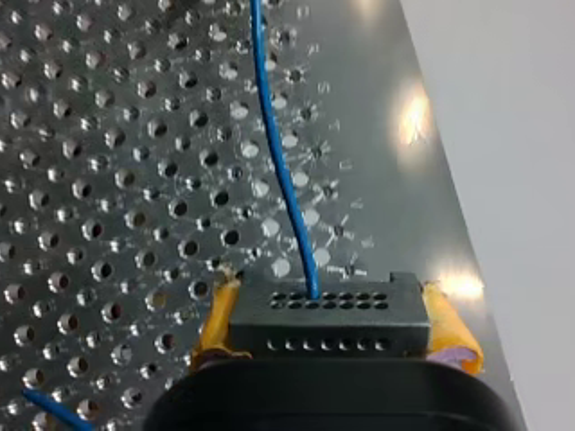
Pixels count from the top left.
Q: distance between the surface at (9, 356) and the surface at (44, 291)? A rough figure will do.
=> Straight line: 3 cm.
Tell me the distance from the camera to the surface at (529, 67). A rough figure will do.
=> Its depth is about 27 cm.
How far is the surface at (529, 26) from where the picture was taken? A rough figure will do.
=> It's 28 cm away.
